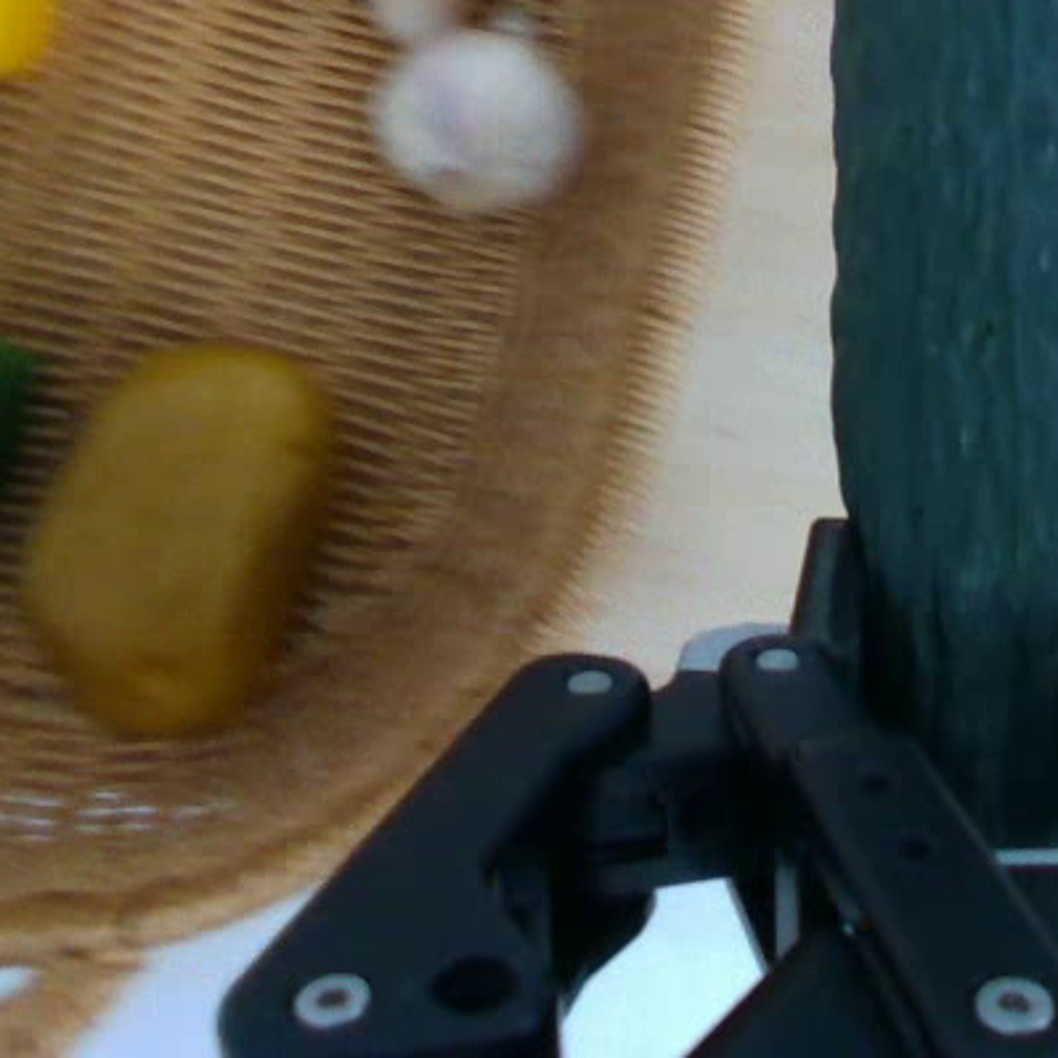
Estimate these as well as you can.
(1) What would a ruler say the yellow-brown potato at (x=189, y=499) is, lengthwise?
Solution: Estimated 9.2 centimeters.
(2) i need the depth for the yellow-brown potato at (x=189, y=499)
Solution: Maybe 36.7 centimeters.
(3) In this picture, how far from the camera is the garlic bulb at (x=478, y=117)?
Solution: 39.1 centimeters or so.
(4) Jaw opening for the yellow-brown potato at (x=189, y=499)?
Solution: About 6.0 centimeters.
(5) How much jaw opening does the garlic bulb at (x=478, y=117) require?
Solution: Just about 4.6 centimeters.
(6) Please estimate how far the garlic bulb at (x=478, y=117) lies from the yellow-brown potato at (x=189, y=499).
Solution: I'd say 11.3 centimeters.
